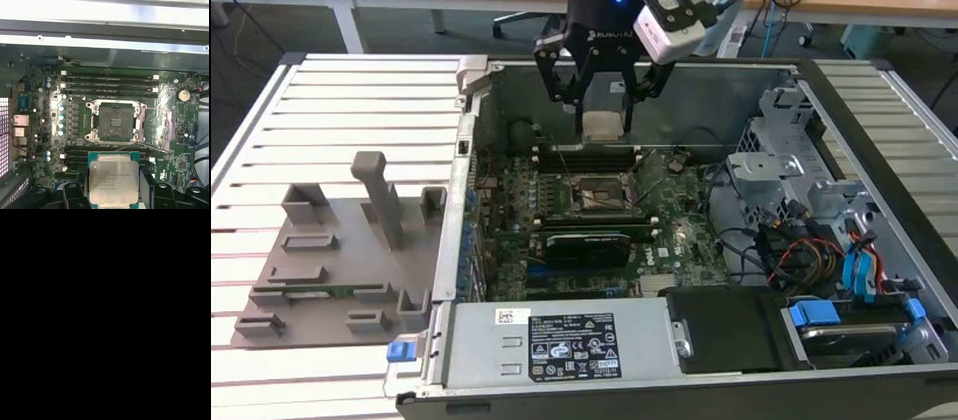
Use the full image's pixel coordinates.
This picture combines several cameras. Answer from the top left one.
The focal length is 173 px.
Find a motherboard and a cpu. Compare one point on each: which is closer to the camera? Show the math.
Motherboard: at (169, 159), depth ≈ 30.4 cm
Cpu: at (112, 180), depth ≈ 14.4 cm
Comparison: 14.4 < 30.4
Answer: cpu
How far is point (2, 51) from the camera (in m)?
0.178
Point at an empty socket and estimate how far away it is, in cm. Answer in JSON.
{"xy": [116, 122], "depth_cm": 29.5}
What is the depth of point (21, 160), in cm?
28.6
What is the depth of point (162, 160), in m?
0.303
